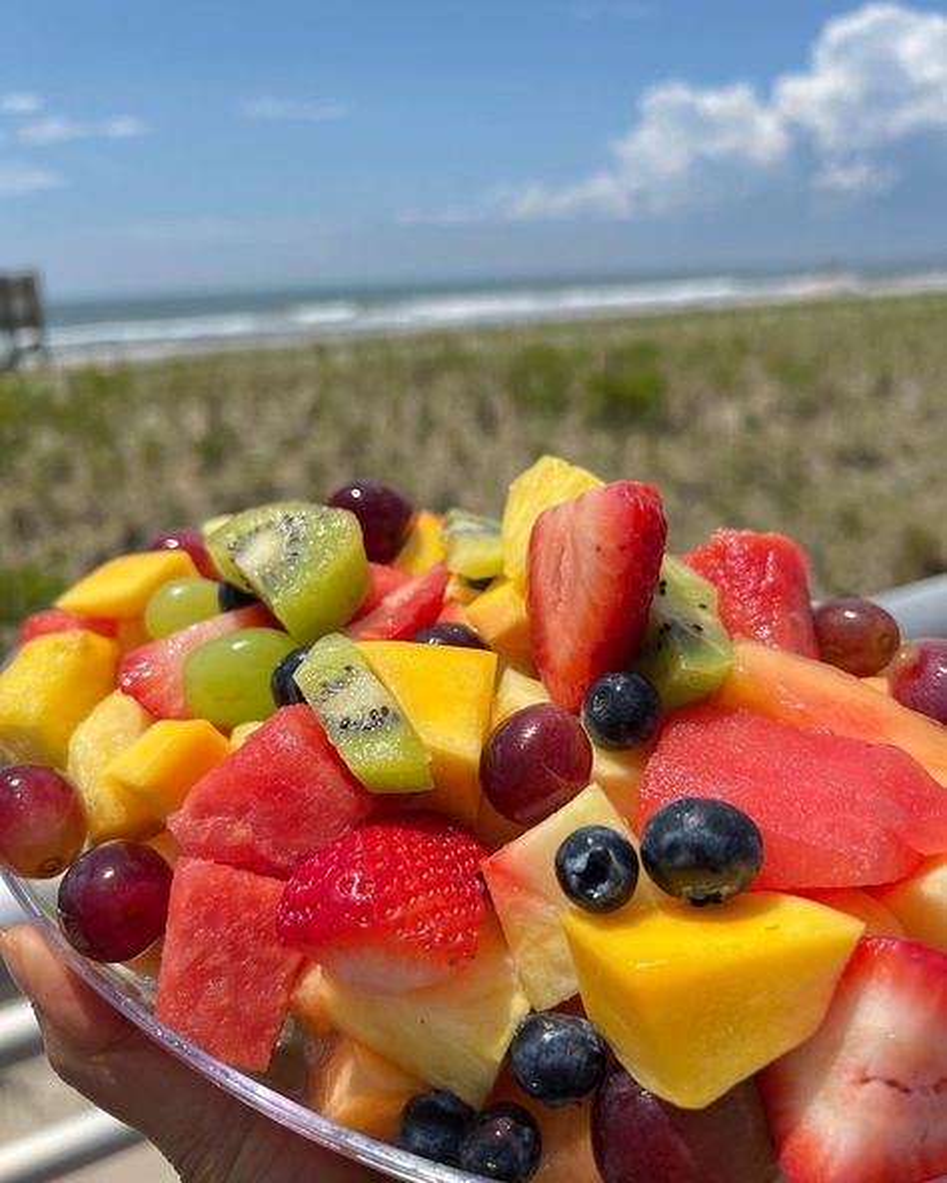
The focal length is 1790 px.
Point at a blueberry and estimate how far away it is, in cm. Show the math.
Location: (702, 850)
Opposite edges: (642, 840), (762, 860)
Size in the image = sqrt((762 - 642)**2 + (860 - 840)**2) = 122 px
Physical size ~ 1.6 cm
Depth = focal length * physical size / size in the image = 1790 * 1.6 / 122 = 23.5 cm
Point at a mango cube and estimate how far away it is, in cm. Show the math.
Location: (710, 988)
Opposite edges: (586, 1008), (846, 960)
Size in the image = sqrt((846 - 586)**2 + (1008 - 960)**2) = 264 px
Physical size ~ 3.3 cm
Depth = focal length * physical size / size in the image = 1790 * 3.3 / 264 = 22.4 cm
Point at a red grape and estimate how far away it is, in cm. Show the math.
Location: (680, 1138)
Opposite edges: (592, 1126), (772, 1148)
Size in the image = sqrt((772 - 592)**2 + (1148 - 1126)**2) = 181 px
Physical size ~ 2.3 cm
Depth = focal length * physical size / size in the image = 1790 * 2.3 / 181 = 22.7 cm
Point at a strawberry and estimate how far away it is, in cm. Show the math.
Location: (592, 584)
Opposite edges: (558, 702), (622, 482)
Size in the image = sqrt((622 - 558)**2 + (702 - 482)**2) = 229 px
Physical size ~ 3.5 cm
Depth = focal length * physical size / size in the image = 1790 * 3.5 / 229 = 27.4 cm
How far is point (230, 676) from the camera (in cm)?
30.0
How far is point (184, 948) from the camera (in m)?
0.259
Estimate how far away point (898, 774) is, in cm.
25.2
